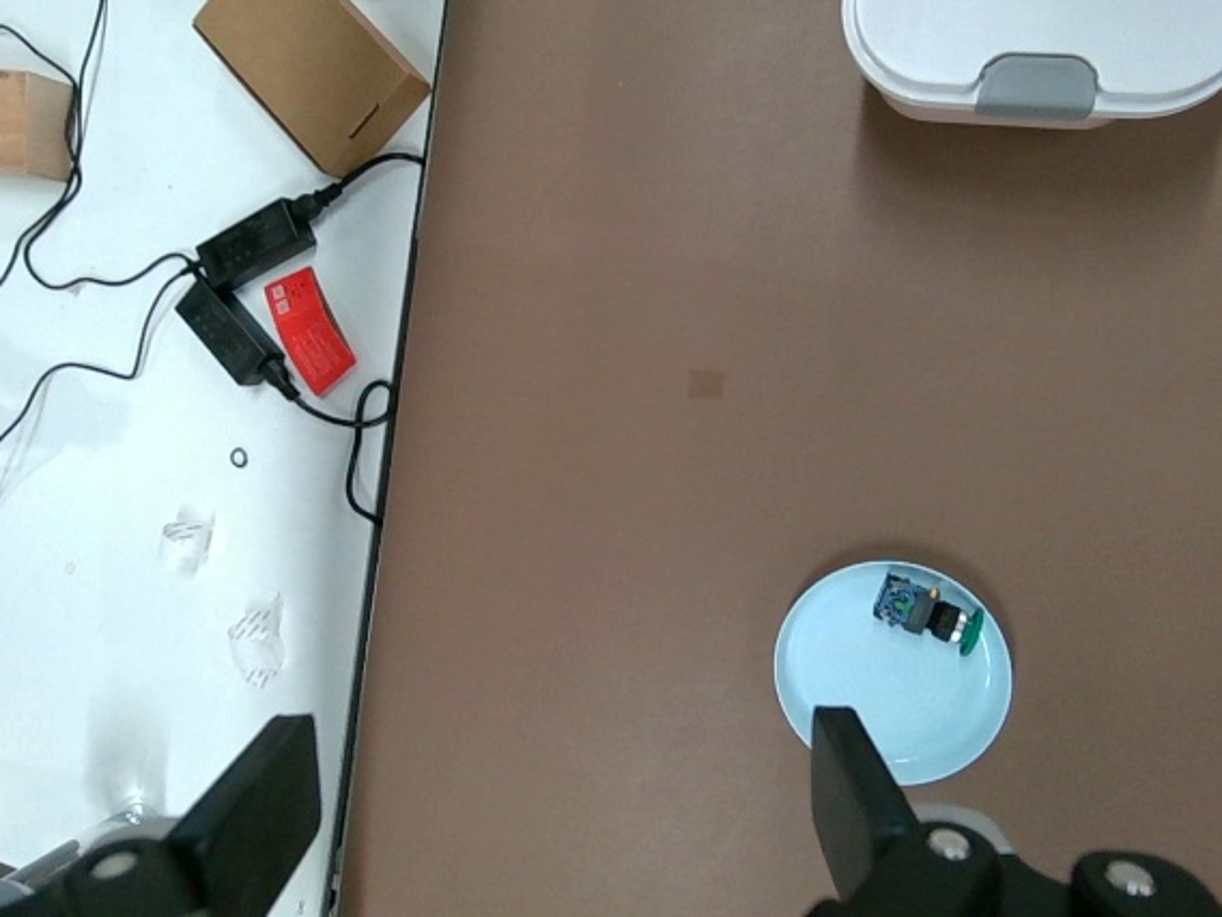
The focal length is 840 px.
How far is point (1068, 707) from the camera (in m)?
0.650
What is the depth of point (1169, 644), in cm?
62.9
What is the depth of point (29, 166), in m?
0.813
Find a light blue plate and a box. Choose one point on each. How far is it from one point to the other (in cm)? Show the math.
Light blue plate: pixel (928, 700), depth ≈ 67.5 cm
Box: pixel (278, 22), depth ≈ 71.2 cm
Offset across the image ≈ 78.8 cm
Depth offset = 71.2 − 67.5 = 3.7 cm
Distance = √(offset across the image² + depth offset²) = √(78.8² + 3.7²) = 78.9 cm
